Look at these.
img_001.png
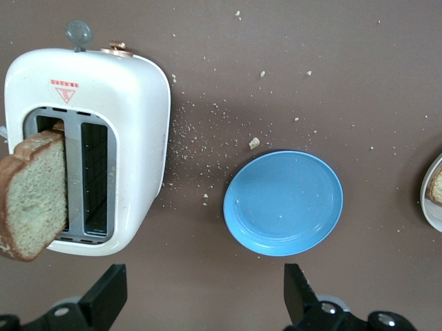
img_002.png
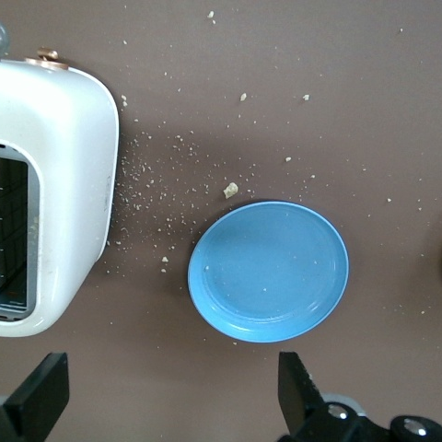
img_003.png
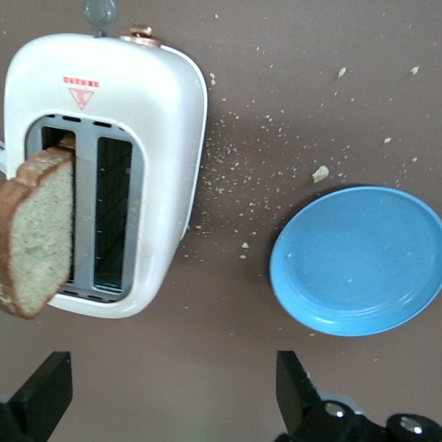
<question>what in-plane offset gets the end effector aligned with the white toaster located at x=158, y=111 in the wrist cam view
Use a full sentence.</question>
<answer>The lateral and vertical move bringing the gripper in line with the white toaster located at x=158, y=111 is 1.6 centimeters left and 13.0 centimeters up.</answer>
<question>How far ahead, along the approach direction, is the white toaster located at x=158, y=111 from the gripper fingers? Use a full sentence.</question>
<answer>Along the gripper's pointing direction, the white toaster located at x=158, y=111 lies ahead of the fingertips by 8.1 centimeters.</answer>
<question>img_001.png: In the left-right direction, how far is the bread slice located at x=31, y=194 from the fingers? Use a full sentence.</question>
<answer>I need to move sideways to line up with the bread slice located at x=31, y=194, and the move is 15.5 centimeters left.</answer>
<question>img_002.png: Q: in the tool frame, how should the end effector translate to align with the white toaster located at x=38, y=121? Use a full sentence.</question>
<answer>The end effector points straight at the white toaster located at x=38, y=121 after shifting 9.7 centimeters left and 12.5 centimeters up.</answer>
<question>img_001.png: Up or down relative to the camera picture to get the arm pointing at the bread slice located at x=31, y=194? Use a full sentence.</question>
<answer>For pointing at the bread slice located at x=31, y=194, the required shift in the wrist image is up.</answer>
